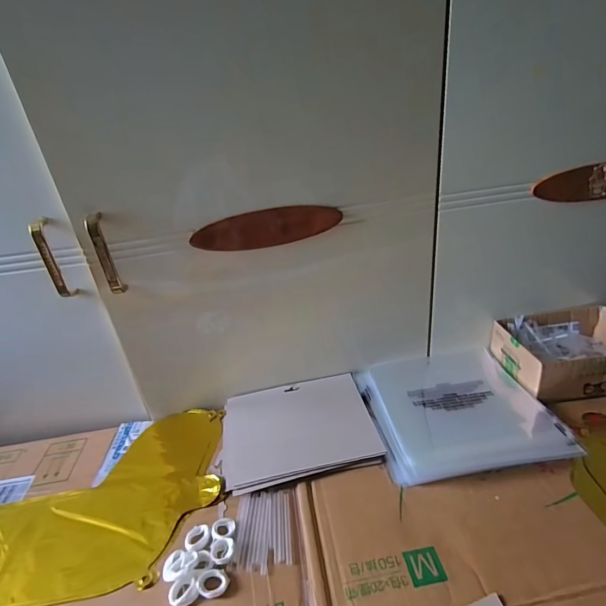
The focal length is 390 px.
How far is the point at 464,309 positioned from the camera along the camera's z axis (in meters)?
0.76

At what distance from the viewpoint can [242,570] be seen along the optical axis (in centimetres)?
39.9

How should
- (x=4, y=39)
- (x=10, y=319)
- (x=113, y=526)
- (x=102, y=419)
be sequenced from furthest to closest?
(x=102, y=419) > (x=10, y=319) > (x=4, y=39) > (x=113, y=526)

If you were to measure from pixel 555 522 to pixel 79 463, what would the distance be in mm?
597

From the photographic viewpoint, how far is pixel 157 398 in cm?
60.8

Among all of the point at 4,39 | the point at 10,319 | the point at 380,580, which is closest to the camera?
the point at 380,580

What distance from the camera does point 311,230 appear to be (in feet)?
1.69

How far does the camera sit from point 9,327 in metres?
1.18

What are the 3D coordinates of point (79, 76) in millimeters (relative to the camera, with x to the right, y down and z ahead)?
(-333, -337, 583)

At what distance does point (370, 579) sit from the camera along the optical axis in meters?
0.38

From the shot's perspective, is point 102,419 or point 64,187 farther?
point 102,419

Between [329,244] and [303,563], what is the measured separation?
503 millimetres

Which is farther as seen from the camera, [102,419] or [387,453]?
[102,419]

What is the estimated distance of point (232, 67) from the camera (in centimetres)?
70.9

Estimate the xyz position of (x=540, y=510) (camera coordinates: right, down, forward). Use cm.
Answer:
(25.8, 22.6, 42.8)

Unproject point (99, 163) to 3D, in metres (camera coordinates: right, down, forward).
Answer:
(-0.327, -0.225, 0.630)

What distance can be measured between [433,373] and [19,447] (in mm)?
661

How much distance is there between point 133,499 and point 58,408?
986 mm

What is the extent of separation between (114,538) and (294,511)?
203 mm

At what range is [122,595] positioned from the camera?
390 mm

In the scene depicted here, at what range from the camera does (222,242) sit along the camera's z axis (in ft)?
1.66

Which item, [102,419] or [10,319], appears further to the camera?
[102,419]

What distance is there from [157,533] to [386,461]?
0.28 meters
